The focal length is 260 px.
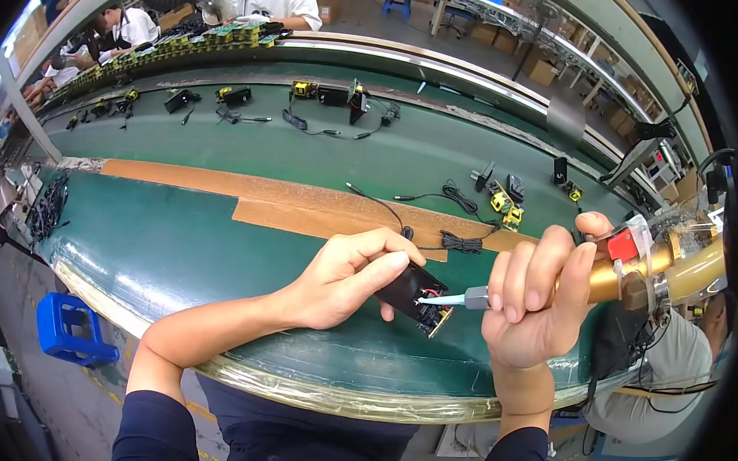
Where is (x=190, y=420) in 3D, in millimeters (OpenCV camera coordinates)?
(-179, 197, 162)

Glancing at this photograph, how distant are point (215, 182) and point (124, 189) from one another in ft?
0.864

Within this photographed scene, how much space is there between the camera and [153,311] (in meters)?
0.289

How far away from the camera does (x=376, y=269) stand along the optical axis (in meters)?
0.199

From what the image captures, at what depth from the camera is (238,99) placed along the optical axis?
1.654 feet

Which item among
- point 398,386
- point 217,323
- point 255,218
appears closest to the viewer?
point 217,323

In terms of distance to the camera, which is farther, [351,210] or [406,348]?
[351,210]

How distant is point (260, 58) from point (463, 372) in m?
0.921

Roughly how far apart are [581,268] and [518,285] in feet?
0.150

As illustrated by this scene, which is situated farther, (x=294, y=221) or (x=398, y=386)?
(x=294, y=221)

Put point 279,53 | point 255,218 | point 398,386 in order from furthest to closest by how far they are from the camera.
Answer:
1. point 279,53
2. point 255,218
3. point 398,386

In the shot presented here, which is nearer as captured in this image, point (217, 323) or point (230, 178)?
point (217, 323)

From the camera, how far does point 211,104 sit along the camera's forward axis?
500 millimetres

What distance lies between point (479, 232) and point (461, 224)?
35 mm

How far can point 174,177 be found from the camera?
0.401 meters

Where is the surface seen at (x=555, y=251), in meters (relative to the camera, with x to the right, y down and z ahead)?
(0.108, 0.011, 0.120)

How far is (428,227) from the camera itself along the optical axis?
16.31 inches

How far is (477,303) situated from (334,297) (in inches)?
4.41

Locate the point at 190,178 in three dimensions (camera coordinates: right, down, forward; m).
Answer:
(-0.340, -0.103, 0.404)

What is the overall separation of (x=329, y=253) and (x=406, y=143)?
37.4 centimetres

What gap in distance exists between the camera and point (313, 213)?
402mm

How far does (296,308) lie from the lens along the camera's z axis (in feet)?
0.686

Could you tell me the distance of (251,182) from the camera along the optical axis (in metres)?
0.414
